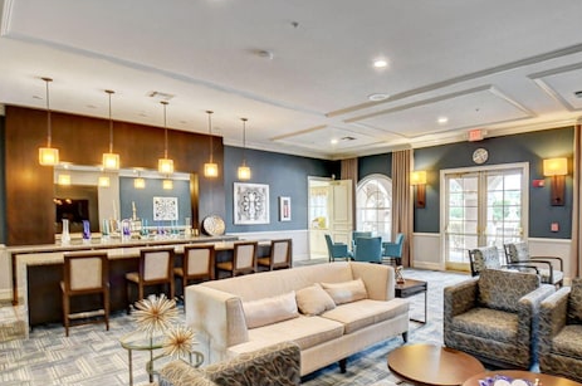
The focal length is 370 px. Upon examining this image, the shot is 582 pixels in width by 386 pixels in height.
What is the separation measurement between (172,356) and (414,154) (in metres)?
7.38

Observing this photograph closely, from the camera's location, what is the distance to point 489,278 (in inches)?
137

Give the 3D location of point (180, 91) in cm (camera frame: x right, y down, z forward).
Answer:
(-141, -132, 517)

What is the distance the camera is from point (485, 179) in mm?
7367

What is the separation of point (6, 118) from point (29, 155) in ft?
1.88

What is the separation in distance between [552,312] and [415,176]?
5965mm

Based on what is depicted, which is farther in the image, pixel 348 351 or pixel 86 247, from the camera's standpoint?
pixel 86 247

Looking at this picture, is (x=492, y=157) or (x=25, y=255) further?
(x=492, y=157)

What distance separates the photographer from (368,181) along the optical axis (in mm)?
9774

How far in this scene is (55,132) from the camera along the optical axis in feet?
21.1

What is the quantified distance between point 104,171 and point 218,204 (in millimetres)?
2612

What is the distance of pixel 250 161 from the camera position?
8.99 metres

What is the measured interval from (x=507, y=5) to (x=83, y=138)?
6384mm

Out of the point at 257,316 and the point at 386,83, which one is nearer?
the point at 257,316

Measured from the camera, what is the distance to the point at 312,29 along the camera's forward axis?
11.0 ft

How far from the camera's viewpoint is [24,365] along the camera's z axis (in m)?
3.71

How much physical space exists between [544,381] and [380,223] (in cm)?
752

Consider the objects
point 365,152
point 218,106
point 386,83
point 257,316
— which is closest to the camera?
point 257,316

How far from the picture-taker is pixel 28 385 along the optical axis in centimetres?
329

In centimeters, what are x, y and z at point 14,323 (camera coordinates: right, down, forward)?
(-344, 166, 503)

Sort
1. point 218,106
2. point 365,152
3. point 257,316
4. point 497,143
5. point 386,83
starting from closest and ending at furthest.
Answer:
point 257,316, point 386,83, point 218,106, point 497,143, point 365,152

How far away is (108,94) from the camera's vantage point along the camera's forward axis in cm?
543

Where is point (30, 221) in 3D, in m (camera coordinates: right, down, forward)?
(-3.94, 0.47, 6.21)
